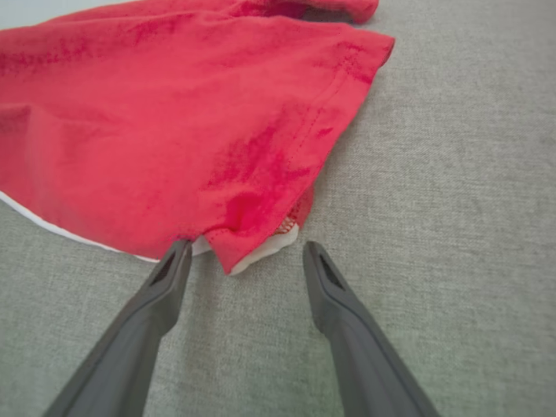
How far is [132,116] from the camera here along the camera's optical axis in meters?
0.13

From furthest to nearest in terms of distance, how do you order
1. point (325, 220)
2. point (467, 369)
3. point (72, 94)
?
1. point (72, 94)
2. point (325, 220)
3. point (467, 369)

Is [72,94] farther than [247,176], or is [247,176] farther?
[72,94]

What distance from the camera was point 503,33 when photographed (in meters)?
0.18

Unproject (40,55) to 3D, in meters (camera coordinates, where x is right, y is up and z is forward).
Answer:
(-0.141, 0.092, 0.150)

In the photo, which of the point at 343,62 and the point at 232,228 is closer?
the point at 232,228

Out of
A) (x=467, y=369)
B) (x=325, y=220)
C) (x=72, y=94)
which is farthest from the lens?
(x=72, y=94)

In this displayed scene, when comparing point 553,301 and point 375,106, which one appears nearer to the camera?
point 553,301

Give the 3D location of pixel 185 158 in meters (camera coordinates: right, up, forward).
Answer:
(-0.038, 0.020, 0.112)

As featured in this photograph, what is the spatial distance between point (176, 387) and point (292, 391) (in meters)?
0.04

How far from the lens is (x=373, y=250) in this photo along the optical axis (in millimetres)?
106

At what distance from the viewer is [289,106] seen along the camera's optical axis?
0.12 metres

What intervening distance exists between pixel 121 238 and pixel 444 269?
0.12 m

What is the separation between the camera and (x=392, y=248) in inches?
4.18

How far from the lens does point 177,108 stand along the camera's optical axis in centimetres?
13.2

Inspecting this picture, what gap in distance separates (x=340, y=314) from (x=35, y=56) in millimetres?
214

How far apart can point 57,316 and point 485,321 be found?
0.502 ft

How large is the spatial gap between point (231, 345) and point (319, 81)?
0.367 ft

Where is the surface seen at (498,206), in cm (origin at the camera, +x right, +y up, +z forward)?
(8.3, 0.1, 11.4)

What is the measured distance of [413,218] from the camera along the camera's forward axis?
11.2 centimetres

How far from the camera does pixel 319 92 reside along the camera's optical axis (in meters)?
0.12

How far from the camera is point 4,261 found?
119mm

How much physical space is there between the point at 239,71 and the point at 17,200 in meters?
0.13
